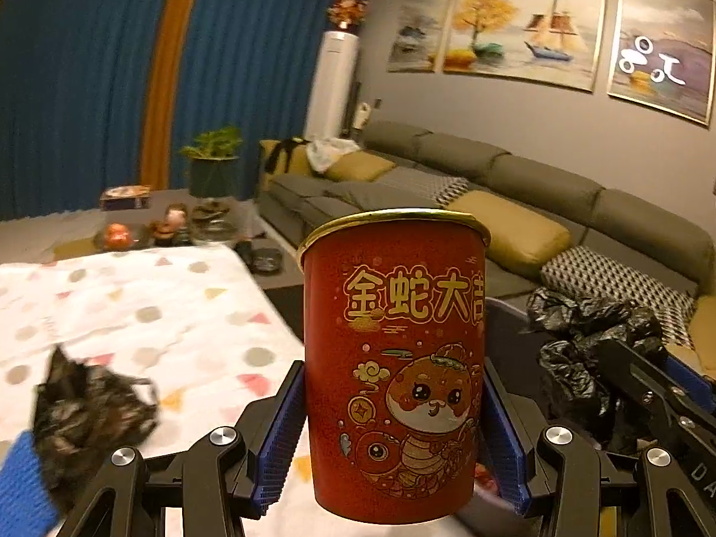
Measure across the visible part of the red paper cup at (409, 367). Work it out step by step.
True size ≈ 4.8 cm
Edge pixels: (305, 367), (483, 367)
Apparent size = 483 - 305 = 178 px
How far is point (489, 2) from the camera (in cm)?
188.1
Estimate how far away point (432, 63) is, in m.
2.390
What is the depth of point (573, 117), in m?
1.668
